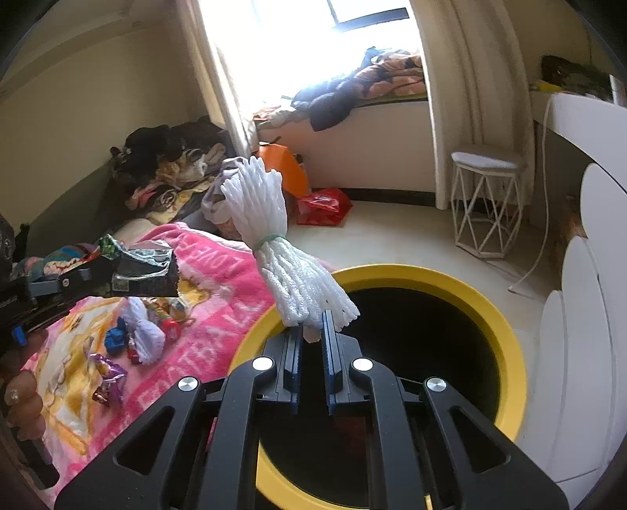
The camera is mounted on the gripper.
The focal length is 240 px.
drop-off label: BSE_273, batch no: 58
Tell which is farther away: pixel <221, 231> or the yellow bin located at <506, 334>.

pixel <221, 231>

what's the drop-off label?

BSE_273

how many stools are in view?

There is one stool.

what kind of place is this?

A cluttered bedroom

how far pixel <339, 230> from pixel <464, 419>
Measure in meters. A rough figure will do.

1.4

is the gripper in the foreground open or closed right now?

It's mostly closed, with the white bundle at its tips.

